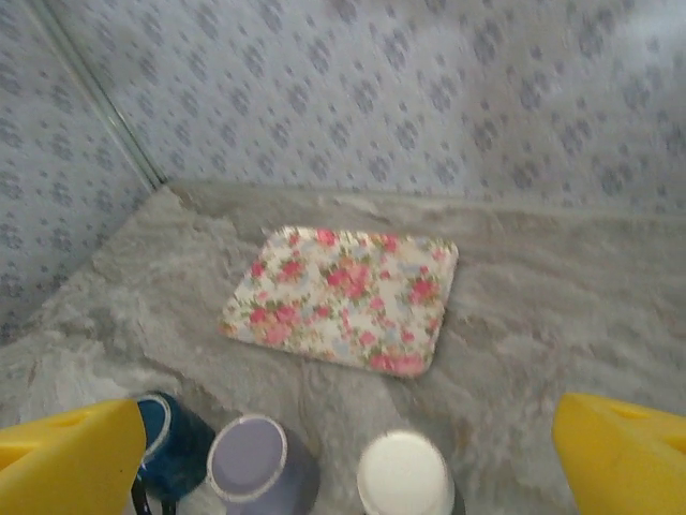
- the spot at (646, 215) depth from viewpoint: 56 cm.
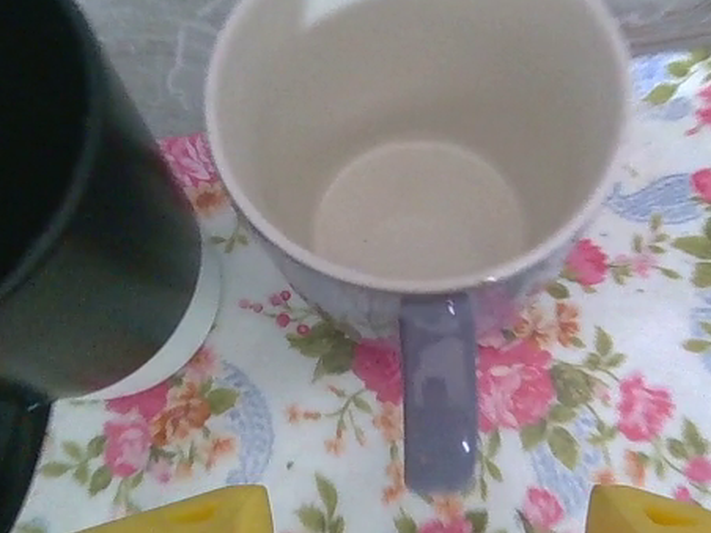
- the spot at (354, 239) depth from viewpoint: 21 cm.
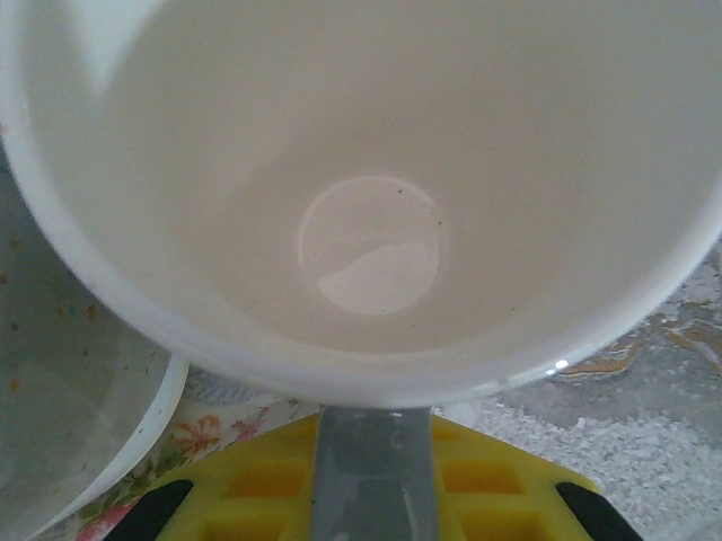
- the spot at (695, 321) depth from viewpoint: 16 cm.
